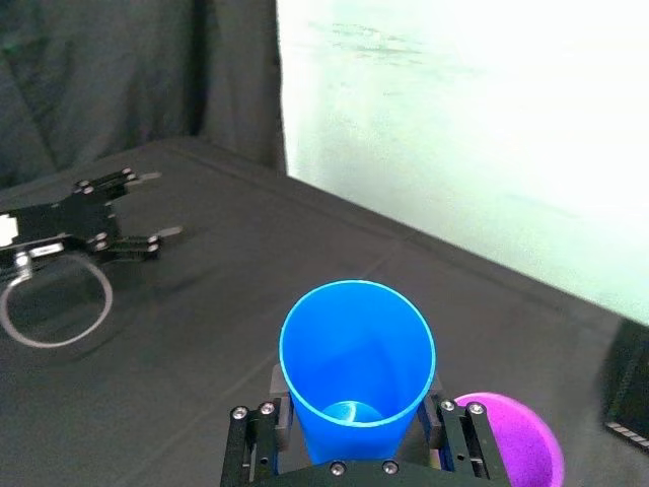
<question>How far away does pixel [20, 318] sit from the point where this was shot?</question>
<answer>About 43.0 centimetres.</answer>
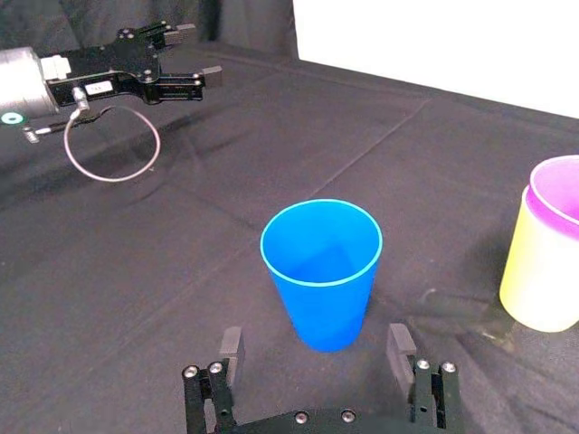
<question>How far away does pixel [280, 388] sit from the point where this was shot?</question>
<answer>About 21.5 centimetres.</answer>
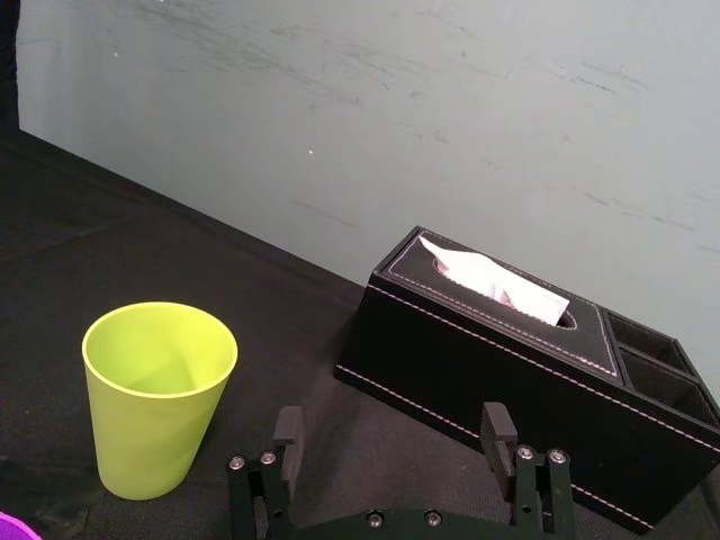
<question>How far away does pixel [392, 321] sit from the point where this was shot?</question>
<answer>About 30.3 centimetres.</answer>
